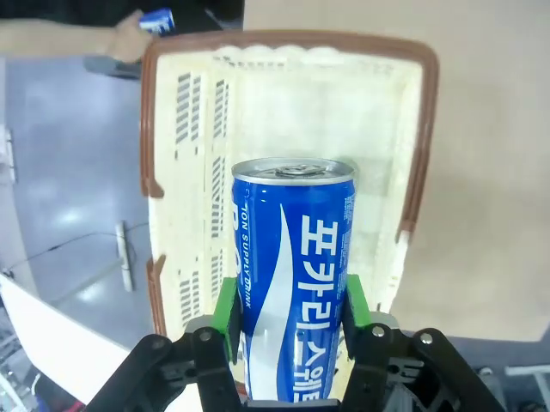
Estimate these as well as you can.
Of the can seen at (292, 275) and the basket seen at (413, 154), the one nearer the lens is the can.
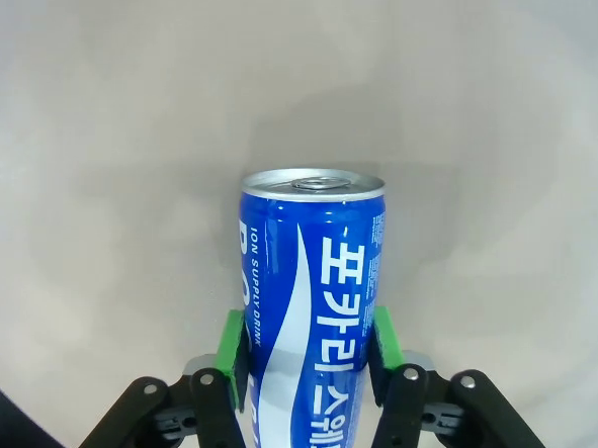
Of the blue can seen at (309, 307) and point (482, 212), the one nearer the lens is the blue can seen at (309, 307).
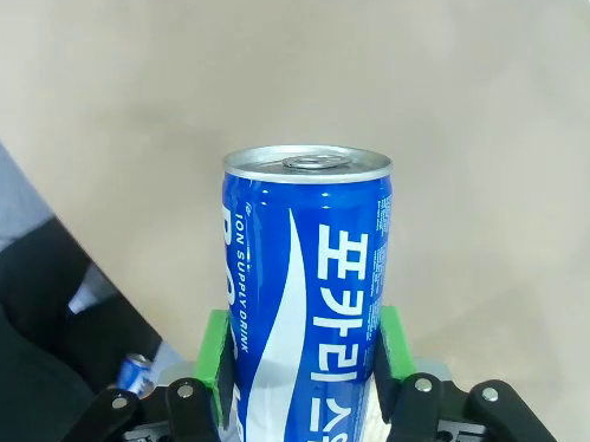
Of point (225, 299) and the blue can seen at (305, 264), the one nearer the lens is the blue can seen at (305, 264).
